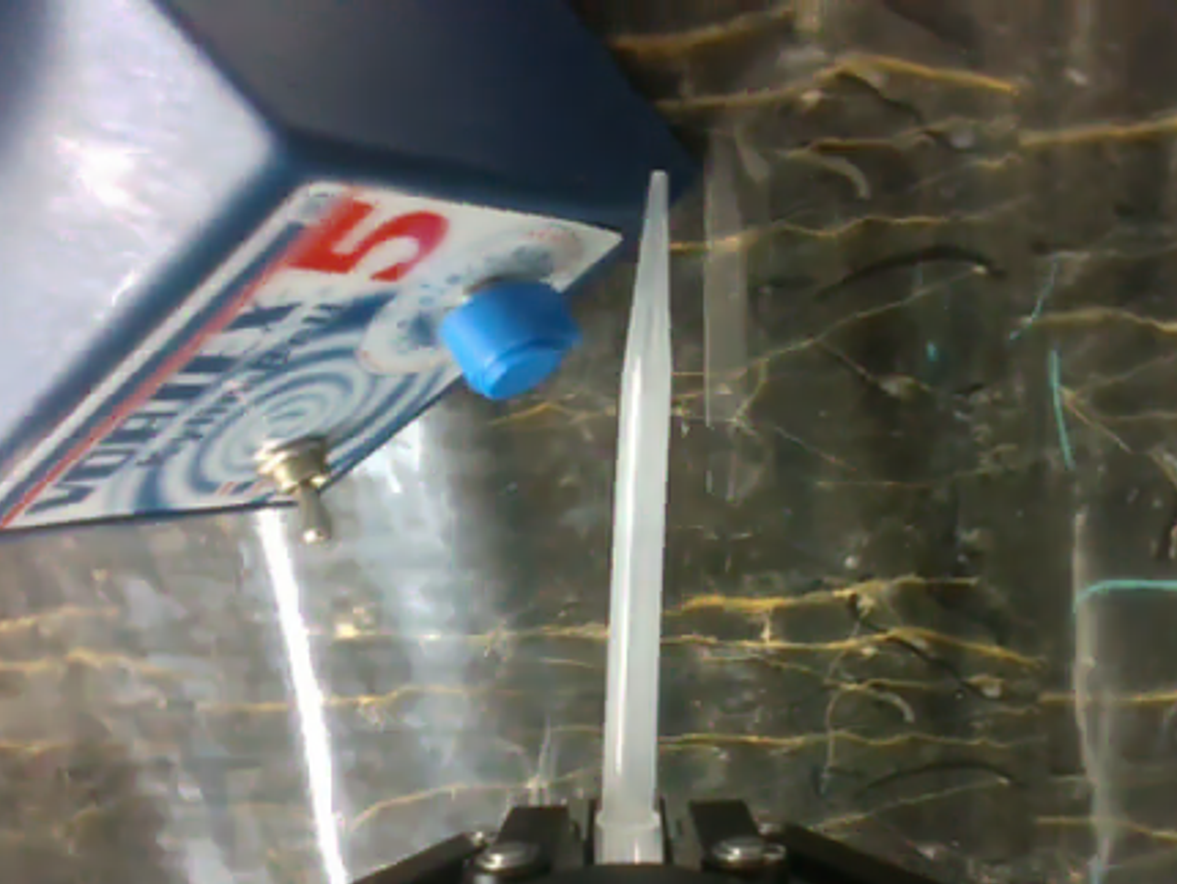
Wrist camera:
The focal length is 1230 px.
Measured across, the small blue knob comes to 24mm.
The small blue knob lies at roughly 232mm from the camera.
